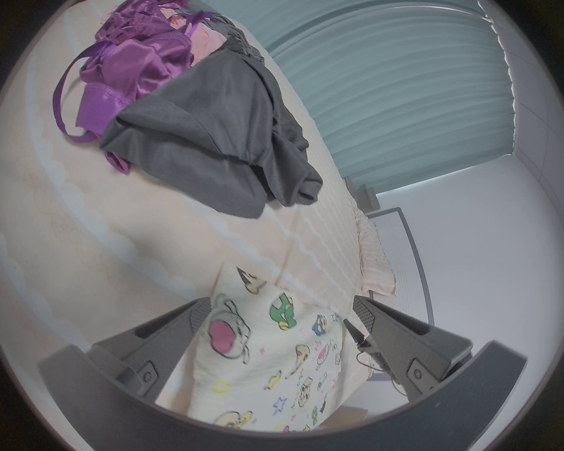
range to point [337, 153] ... 135.8 cm
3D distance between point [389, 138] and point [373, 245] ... 101.5 cm
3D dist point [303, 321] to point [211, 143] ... 24.0 cm
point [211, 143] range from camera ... 11.1 cm
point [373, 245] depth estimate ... 102.7 cm
